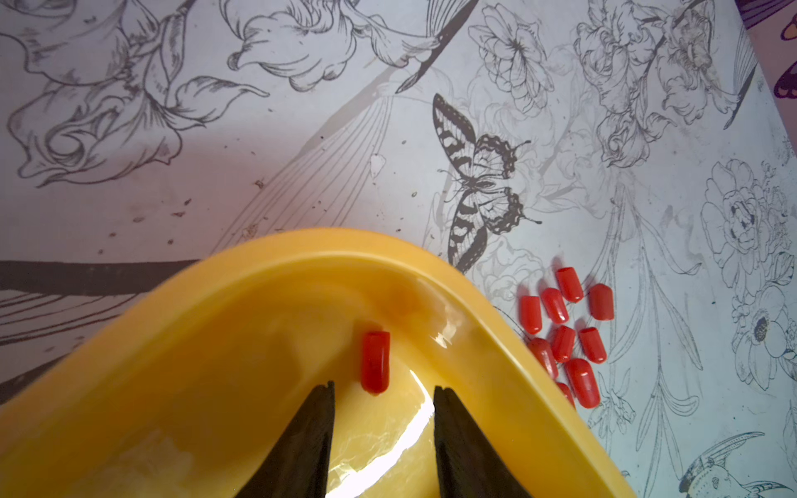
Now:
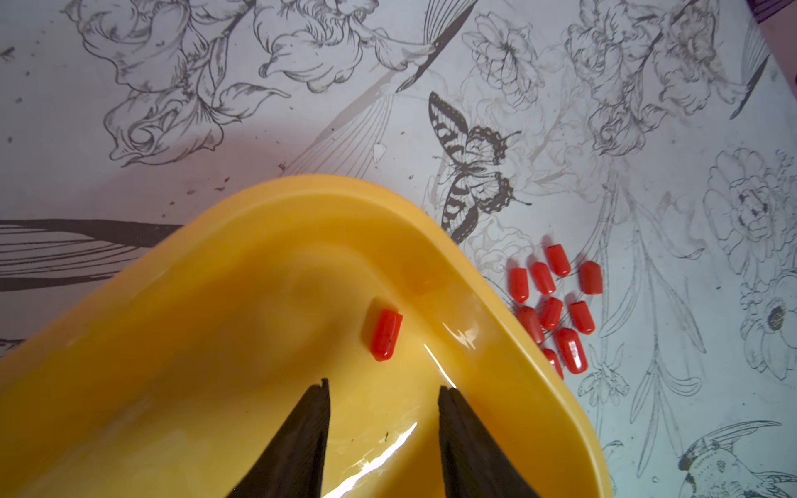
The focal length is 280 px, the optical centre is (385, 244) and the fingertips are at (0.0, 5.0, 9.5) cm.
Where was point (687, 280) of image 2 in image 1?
[686, 297]
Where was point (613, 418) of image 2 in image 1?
[620, 447]
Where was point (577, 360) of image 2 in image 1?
[590, 392]
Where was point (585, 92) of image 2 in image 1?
[593, 98]
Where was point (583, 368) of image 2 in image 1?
[595, 401]
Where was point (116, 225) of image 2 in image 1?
[32, 267]
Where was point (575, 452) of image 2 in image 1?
out of view
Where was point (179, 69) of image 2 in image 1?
[118, 55]
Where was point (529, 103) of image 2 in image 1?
[539, 109]
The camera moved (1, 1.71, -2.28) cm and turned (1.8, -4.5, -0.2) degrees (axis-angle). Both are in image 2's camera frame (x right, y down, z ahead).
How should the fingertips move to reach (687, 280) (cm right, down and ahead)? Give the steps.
In image 1: (686, 297)
Lens distortion: small
Corrected for the turn = (686, 297) rotated by (-1.8, 4.5, 0.2) degrees = (740, 313)
Disparity in x = 740 - 687 = 53 px
Pixels from centre = 740 - 385 = 355 px
Depth = (focal length × move right - pixels from centre × move ahead) / disparity = (280 × 1 - 355 × (-2.28)) / 53 = (280 - (-809.4)) / 53 = 1089.4 / 53 = 20.6 cm
Right of the camera ≈ 22.4 cm
Down from the camera ≈ 2.5 cm
Offset = (right, down, depth) - fingertips = (22.4, 2.5, 20.6) - (0.0, 5.0, 9.5) = (22.4, -2.5, 11.1) cm
Between the fingers? no
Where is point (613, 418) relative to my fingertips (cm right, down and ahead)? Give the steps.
In image 1: (620, 447)
Lens distortion: small
Corrected for the turn = (620, 447) rotated by (-1.8, 4.5, 0.2) degrees = (666, 478)
Disparity in y = 478 - 418 = 60 px
Pixels from centre = 478 - 244 = 234 px
Depth = (focal length × move down - pixels from centre × move ahead) / disparity = (280 × 1.71 - 234 × (-2.28)) / 60 = (478.8 - (-533.52)) / 60 = 1012.32 / 60 = 16.9 cm
Right of the camera ≈ 13.9 cm
Down from the camera ≈ 9.9 cm
Offset = (right, down, depth) - fingertips = (13.9, 9.9, 16.9) - (0.0, 5.0, 9.5) = (13.9, 4.9, 7.4) cm
Between the fingers? no
